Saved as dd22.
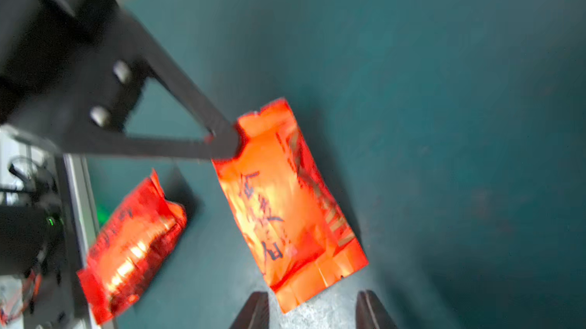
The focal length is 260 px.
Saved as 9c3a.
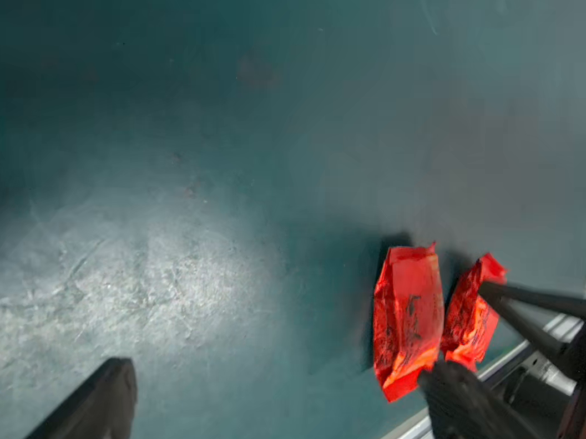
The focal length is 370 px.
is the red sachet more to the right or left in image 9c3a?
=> right
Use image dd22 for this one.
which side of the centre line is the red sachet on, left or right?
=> left
